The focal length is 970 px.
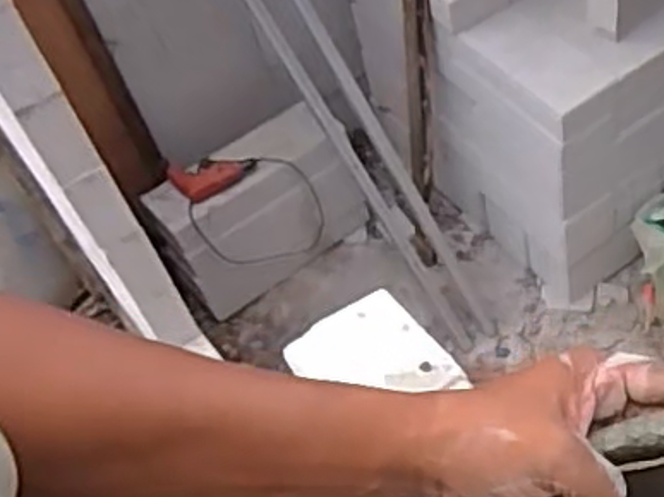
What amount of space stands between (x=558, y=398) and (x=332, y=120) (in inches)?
97.84

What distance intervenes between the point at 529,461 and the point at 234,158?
2.450 m

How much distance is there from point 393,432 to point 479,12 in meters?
2.167

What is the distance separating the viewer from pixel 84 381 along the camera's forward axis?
0.477 meters

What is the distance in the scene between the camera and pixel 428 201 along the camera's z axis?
295.9 centimetres

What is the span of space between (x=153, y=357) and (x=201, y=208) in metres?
2.365

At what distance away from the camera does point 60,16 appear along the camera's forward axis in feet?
8.719

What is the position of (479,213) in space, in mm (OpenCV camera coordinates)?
(437, -106, 2891)

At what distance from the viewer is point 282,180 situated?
286.6 centimetres

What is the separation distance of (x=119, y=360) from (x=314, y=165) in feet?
7.976

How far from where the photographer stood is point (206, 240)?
287.3 cm

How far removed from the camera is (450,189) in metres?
2.884

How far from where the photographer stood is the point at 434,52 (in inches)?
101.09

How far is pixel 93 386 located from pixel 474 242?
2532 millimetres

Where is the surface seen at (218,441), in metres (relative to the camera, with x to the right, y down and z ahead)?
(-0.050, 0.091, 0.479)

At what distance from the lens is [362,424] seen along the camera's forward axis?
1.553 feet

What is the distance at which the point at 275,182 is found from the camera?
9.441 ft

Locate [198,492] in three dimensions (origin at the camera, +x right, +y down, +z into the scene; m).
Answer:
(-0.061, 0.119, 0.494)
